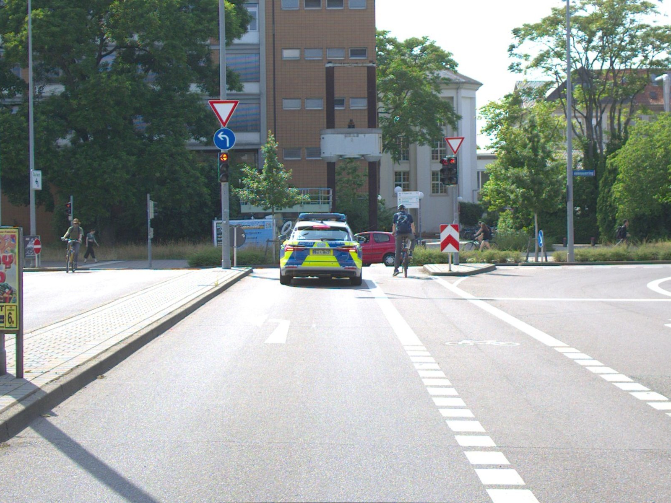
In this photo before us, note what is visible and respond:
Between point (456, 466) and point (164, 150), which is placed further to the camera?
point (164, 150)

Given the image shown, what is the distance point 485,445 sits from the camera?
10006mm

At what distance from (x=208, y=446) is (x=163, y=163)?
225ft

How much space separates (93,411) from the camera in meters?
11.2

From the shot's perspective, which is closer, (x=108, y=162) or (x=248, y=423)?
(x=248, y=423)

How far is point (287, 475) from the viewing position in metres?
8.66

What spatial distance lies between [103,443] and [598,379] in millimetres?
6080

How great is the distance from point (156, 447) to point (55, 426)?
1148 millimetres

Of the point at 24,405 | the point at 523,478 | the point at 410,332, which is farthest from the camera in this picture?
the point at 410,332

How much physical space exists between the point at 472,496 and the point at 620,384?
596 cm

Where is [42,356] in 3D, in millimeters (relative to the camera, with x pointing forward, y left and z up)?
(14228, 2908, -1030)

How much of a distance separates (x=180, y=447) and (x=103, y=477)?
1.04 metres

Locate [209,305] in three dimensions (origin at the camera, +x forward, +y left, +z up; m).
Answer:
(23.35, 2.05, -0.87)

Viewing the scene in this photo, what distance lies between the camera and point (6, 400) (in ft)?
35.5

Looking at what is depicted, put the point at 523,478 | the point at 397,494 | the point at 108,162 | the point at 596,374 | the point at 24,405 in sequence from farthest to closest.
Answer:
the point at 108,162 → the point at 596,374 → the point at 24,405 → the point at 523,478 → the point at 397,494

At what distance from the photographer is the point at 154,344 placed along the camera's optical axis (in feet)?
54.2

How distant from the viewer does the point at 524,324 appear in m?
21.0

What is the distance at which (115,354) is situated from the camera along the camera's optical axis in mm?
14576

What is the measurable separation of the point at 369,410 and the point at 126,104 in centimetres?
6607

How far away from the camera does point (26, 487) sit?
822cm

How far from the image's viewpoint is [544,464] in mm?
9292

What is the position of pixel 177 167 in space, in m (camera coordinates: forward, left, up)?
(77.75, 8.55, 4.54)
